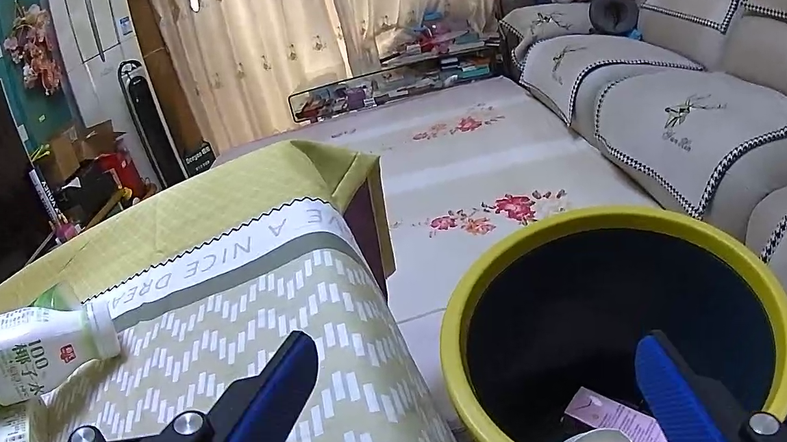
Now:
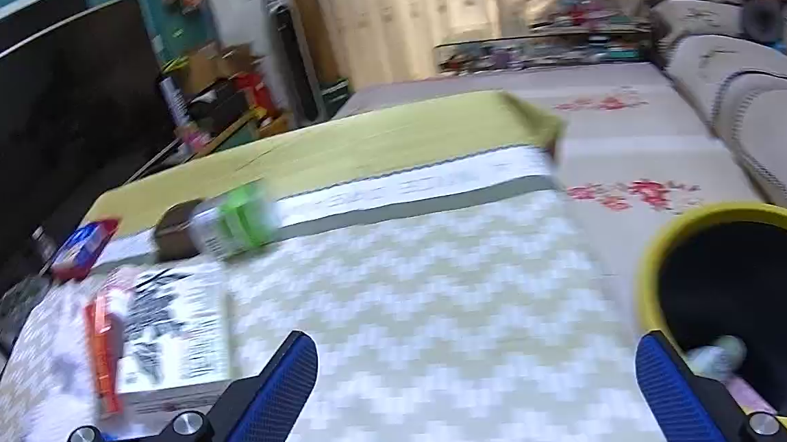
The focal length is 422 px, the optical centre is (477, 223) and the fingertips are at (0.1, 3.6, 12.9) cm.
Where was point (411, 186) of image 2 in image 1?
[194, 268]
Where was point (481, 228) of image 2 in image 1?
[249, 308]
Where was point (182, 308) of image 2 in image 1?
[0, 432]
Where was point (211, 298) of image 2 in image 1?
[22, 419]
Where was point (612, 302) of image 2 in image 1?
[382, 380]
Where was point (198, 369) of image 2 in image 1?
out of view
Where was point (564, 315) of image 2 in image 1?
[318, 409]
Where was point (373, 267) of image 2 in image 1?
[150, 369]
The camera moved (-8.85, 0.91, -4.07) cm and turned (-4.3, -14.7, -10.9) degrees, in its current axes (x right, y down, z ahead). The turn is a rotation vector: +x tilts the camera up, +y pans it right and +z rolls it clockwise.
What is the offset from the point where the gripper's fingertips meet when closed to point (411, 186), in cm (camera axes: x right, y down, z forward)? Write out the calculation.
In image 1: (194, 268)
Lens distortion: too large to triangulate
Estimated depth ~ 36.4 cm
Right of the camera = (x - centre x) * depth / focal length = (411 - 477) * 36.4 / 422 = -5.7 cm
Down from the camera = (y - centre y) * depth / focal length = (186 - 223) * 36.4 / 422 = -3.2 cm
From the fingertips = (right, down, depth) - fingertips = (-5.7, -3.2, 36.4) - (0.1, 3.6, 12.9) = (-5.8, -6.8, 23.5) cm
Is that point where the fingertips would close? no
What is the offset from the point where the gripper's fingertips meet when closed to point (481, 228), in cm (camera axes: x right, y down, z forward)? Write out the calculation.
In image 1: (249, 308)
Lens distortion: too large to triangulate
Estimated depth ~ 30.4 cm
Right of the camera = (x - centre x) * depth / focal length = (481 - 477) * 30.4 / 422 = 0.3 cm
Down from the camera = (y - centre y) * depth / focal length = (228 - 223) * 30.4 / 422 = 0.4 cm
From the fingertips = (right, down, depth) - fingertips = (0.3, 0.4, 30.4) - (0.1, 3.6, 12.9) = (0.2, -3.2, 17.5) cm
Is that point where the fingertips would close? no
